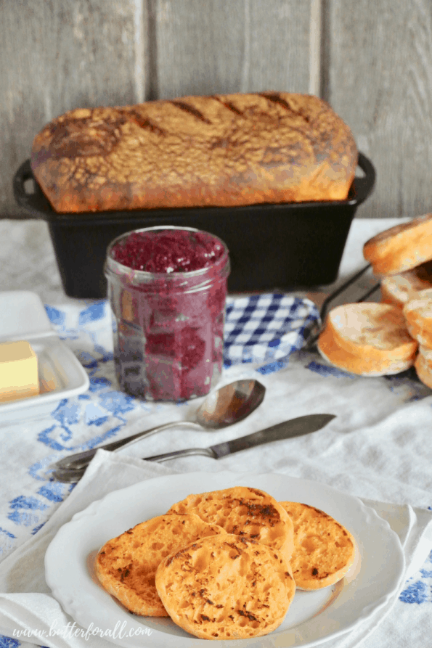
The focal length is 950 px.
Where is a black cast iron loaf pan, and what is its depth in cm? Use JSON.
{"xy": [242, 228], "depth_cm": 74.9}
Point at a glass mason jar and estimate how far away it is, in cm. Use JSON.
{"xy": [167, 324], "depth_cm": 62.1}
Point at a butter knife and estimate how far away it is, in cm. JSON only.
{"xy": [232, 445], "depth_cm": 59.7}
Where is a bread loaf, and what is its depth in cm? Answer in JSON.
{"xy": [194, 153], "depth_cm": 74.9}
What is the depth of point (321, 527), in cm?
50.1
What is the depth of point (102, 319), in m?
0.753
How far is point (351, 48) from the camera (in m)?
0.918
